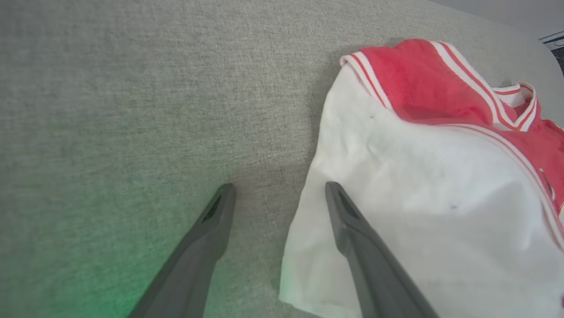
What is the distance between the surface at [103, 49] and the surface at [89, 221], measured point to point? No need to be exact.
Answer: Approx. 3 inches
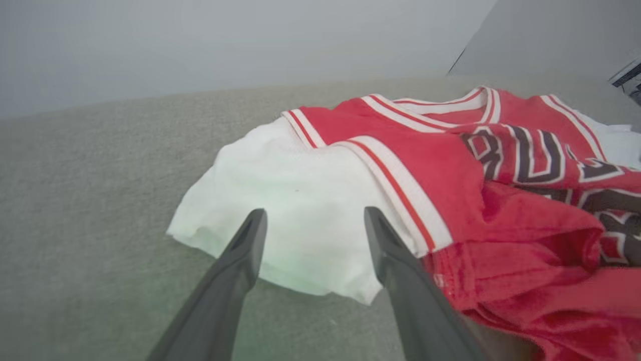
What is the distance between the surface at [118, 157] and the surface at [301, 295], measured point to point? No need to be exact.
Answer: Approx. 7 inches
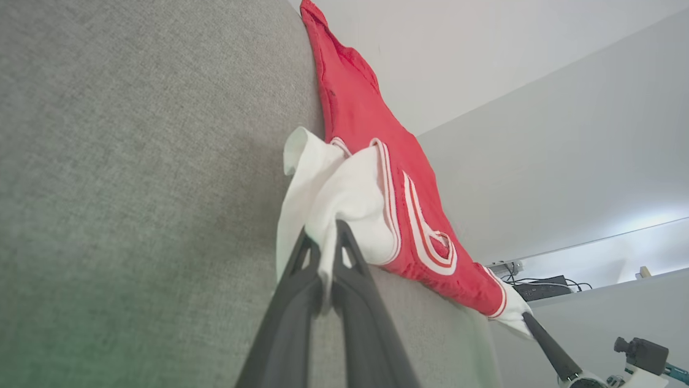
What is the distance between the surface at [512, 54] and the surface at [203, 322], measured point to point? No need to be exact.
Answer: Approx. 26 inches
